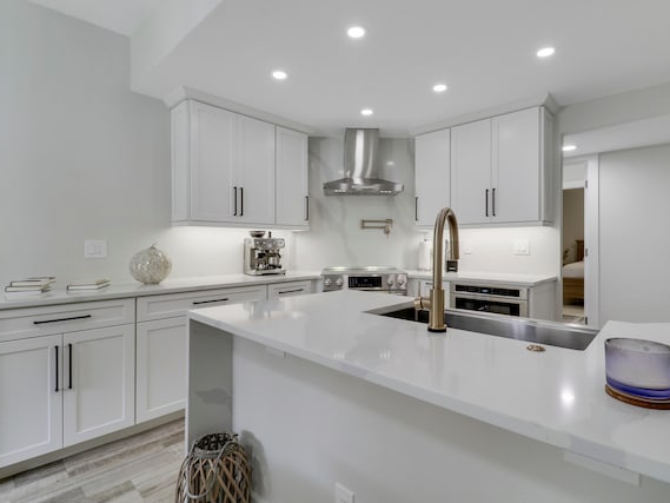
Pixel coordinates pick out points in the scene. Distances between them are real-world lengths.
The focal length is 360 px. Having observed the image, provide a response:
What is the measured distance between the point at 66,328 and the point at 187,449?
1.16 m

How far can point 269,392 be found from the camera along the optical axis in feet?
5.10

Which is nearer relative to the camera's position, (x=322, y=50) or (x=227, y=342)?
(x=227, y=342)

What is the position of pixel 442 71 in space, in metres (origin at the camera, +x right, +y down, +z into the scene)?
(0.76, -1.27, 2.48)

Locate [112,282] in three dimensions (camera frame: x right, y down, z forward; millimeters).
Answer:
(-1702, 235, 2804)

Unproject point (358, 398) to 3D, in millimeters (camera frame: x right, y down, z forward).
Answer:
(82, 497, 1200)

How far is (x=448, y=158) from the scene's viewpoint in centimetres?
347

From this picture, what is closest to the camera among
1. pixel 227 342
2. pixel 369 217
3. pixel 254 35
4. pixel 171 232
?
pixel 227 342

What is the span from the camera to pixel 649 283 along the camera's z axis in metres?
4.04

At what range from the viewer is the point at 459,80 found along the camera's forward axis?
262cm

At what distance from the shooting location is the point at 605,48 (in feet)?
7.09

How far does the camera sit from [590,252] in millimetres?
4432

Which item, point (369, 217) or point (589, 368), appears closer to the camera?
point (589, 368)

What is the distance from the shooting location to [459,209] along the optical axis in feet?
11.1

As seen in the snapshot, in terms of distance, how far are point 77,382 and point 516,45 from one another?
3329mm

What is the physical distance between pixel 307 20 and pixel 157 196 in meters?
1.90

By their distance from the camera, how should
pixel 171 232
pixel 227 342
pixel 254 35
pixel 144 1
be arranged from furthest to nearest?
pixel 171 232, pixel 144 1, pixel 254 35, pixel 227 342

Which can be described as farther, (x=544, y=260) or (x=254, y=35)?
(x=544, y=260)

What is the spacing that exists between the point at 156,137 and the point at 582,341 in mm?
3238

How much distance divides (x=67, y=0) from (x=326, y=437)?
3.19 meters

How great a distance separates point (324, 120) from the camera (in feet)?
11.5

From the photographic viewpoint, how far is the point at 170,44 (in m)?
2.32

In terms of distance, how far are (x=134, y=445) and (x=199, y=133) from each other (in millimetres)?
2272
